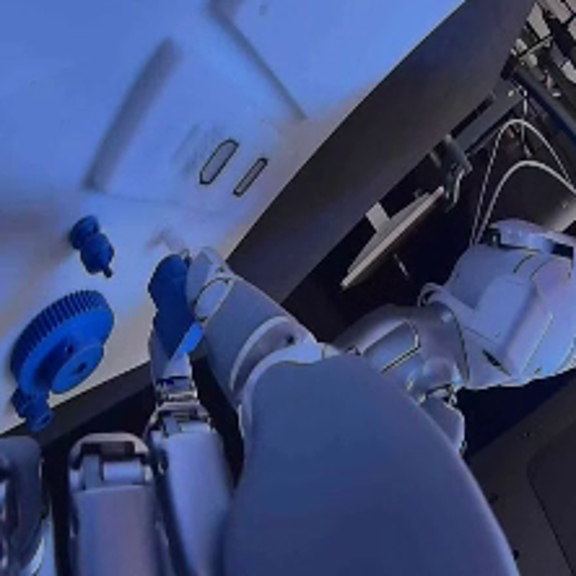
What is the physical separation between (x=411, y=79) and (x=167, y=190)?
0.23 meters

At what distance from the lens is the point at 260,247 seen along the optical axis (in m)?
0.35

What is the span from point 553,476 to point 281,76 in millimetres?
2680

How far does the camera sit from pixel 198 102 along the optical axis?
0.13 metres

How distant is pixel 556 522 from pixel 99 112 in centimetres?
245.3

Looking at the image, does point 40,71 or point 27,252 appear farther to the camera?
point 27,252

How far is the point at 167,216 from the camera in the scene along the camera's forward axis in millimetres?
179

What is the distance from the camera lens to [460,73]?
360mm

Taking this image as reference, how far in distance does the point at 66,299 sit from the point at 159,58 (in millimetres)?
102

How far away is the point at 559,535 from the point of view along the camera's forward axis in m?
1.44

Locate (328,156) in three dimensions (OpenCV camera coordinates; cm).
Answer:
(3.4, -9.0, 29.6)

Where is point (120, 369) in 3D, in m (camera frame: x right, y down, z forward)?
(-0.147, 0.052, 0.280)

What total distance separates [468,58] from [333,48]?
0.26m

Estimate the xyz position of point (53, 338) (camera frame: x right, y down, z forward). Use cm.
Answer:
(-11.3, 1.4, 14.5)

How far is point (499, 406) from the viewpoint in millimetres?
2732

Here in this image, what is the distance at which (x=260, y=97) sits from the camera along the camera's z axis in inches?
6.24

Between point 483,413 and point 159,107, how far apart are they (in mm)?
3312

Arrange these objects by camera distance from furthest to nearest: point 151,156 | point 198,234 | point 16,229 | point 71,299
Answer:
1. point 198,234
2. point 71,299
3. point 151,156
4. point 16,229

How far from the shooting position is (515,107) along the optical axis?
45.34 inches

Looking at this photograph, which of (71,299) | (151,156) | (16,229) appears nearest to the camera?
(16,229)

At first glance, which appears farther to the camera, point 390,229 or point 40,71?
point 390,229

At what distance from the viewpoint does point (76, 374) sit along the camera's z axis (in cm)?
16.8

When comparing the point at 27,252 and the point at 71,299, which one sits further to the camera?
the point at 71,299
